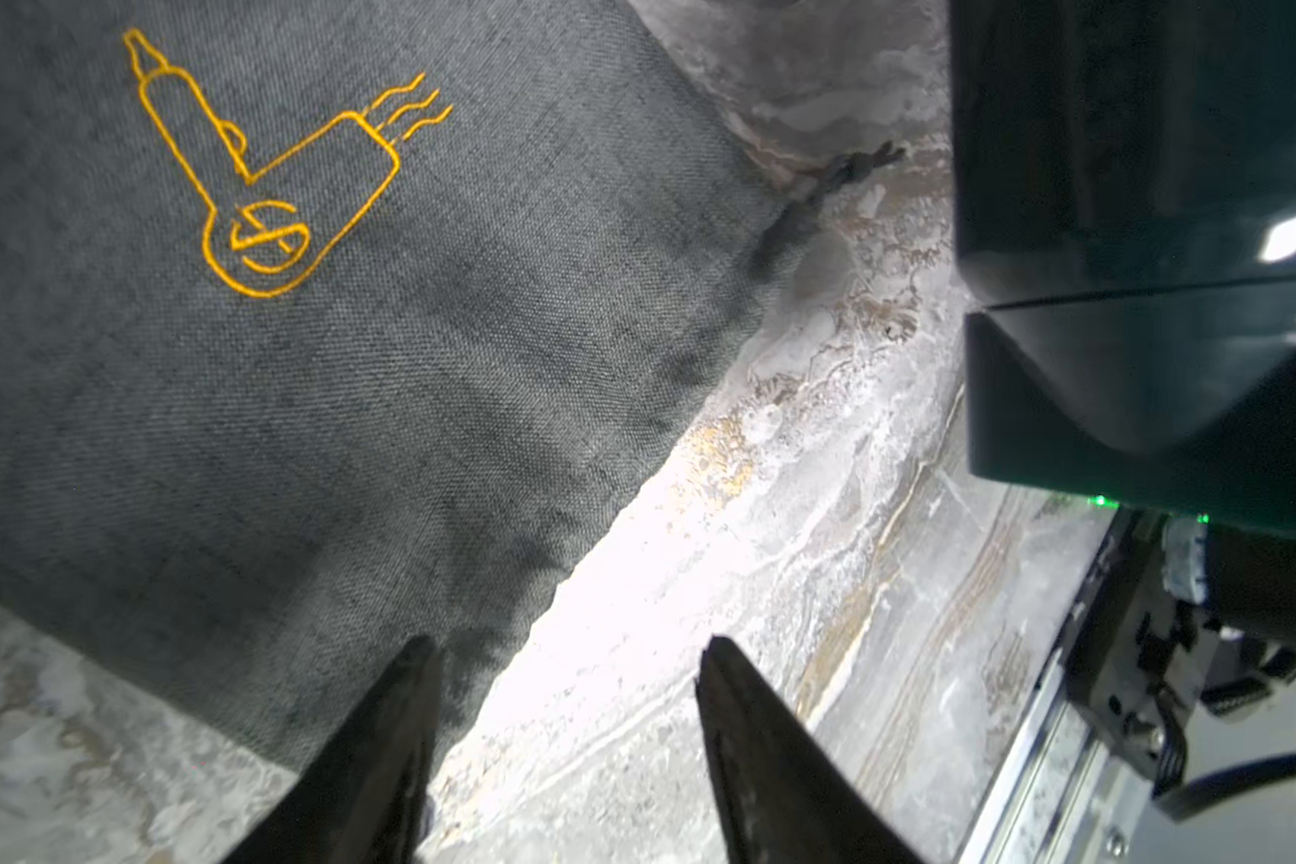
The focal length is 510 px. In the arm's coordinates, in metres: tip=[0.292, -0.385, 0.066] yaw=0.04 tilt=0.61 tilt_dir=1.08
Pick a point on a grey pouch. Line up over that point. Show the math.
Grey pouch: pixel (329, 345)
Going straight down, the gripper lands at: (515, 582)
Error right in the picture: about -0.048 m
Error up in the picture: about 0.062 m
Picture right, in the arm's axes = (cos(yaw), sin(yaw)) = (cos(0.04), sin(0.04)) = (0.999, 0.040)
Picture up, in the arm's axes = (-sin(yaw), cos(yaw)) = (-0.040, 0.999)
Move = error right * picture right + error up * picture up = -0.048 * (0.999, 0.040) + 0.062 * (-0.040, 0.999) = (-0.050, 0.060) m
New position = tip + move = (0.292, -0.385) + (-0.050, 0.060) = (0.242, -0.325) m
Length of the move = sqrt((-0.050)^2 + 0.060^2) = 0.078 m
Lined up to begin with (within 0.02 m)? 0.078 >= 0.02, so no
